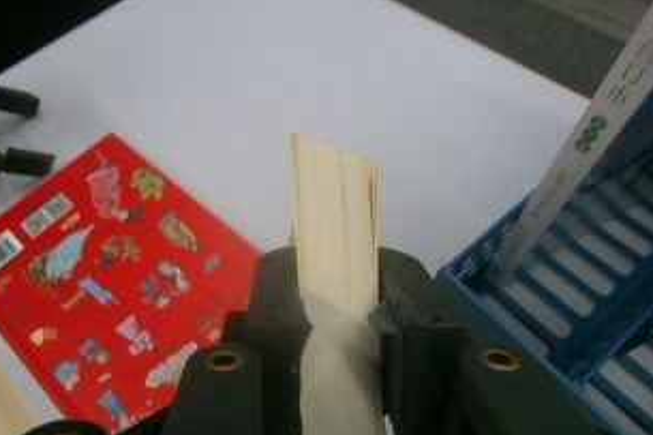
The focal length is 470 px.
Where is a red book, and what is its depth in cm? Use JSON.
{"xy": [103, 273], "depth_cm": 35.8}
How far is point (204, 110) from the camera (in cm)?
44.4
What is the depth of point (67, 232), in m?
0.379
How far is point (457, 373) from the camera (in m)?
0.073
